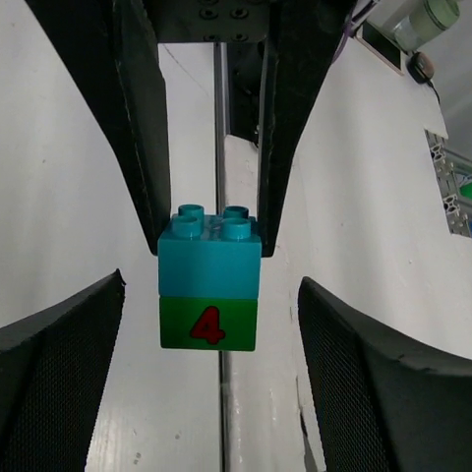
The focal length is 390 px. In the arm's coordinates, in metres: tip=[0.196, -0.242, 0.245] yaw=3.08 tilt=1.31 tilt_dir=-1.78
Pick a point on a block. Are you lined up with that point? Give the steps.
Block: at (193, 324)
Where the gripper would land if it went straight down: (208, 284)
Gap right in the image ~ -0.013 m
Gap up in the image ~ -0.019 m
Image right, in the arm's axes = (cos(yaw), sin(yaw)) = (cos(3.08), sin(3.08)) = (-0.998, 0.062)
Image up, in the arm's axes = (-sin(yaw), cos(yaw)) = (-0.062, -0.998)
Move = gap right * image right + gap up * image up = -0.013 * (-0.998, 0.062) + (-0.019) * (-0.062, -0.998) = (0.014, 0.018) m
Goal = tip + move = (0.196, -0.242) + (0.014, 0.018) = (0.210, -0.224) m
Length of the move = sqrt(0.014**2 + 0.018**2) = 0.023 m
Lined up (within 0.02 m)? 0.023 >= 0.02, so no
